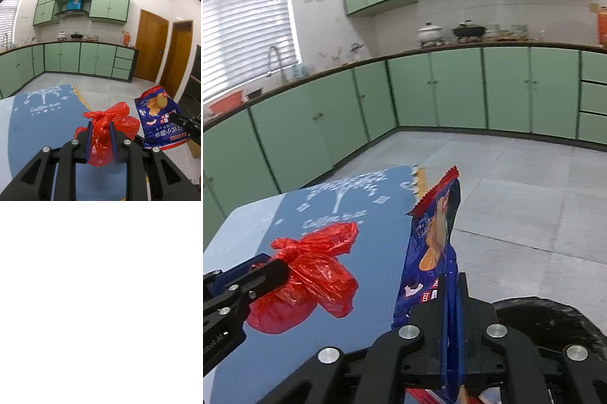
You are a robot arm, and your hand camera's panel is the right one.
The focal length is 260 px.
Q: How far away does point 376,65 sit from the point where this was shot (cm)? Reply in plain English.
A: Measured from the camera, point 376,65 is 211.8 cm away.
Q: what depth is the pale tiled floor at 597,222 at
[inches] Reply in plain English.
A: The pale tiled floor at 597,222 is at a depth of 37.3 in.
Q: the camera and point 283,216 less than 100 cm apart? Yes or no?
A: yes
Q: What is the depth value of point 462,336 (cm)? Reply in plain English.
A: Point 462,336 is at a depth of 7.7 cm.
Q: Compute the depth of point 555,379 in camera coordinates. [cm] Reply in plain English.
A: The depth of point 555,379 is 5.4 cm.
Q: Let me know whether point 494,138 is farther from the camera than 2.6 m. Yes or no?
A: no
